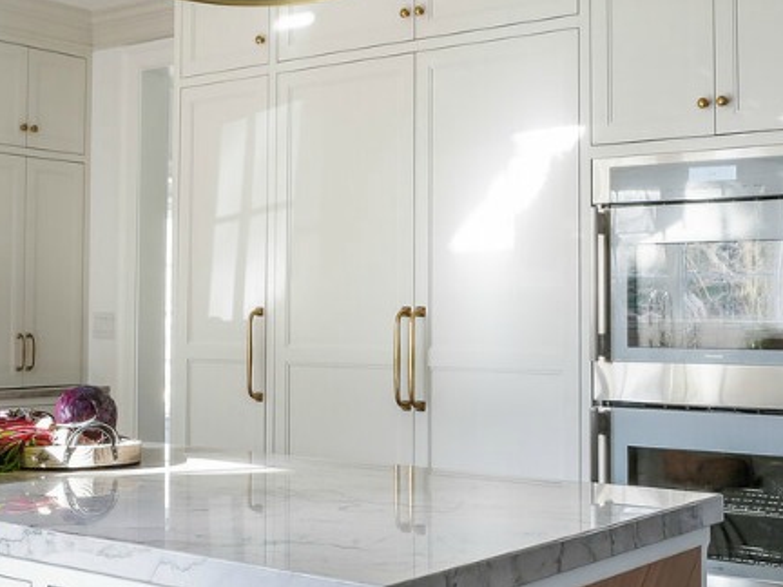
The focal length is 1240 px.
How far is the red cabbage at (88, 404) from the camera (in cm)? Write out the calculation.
Opposite edges: (54, 403), (117, 410)
Physical size ≈ 12.7 cm
Apparent size = √((117 - 54)² + (410 - 403)²) = 63 px
Depth = focal length × physical size / apparent size = 1240 × 12.7 / 63 = 250.0 cm
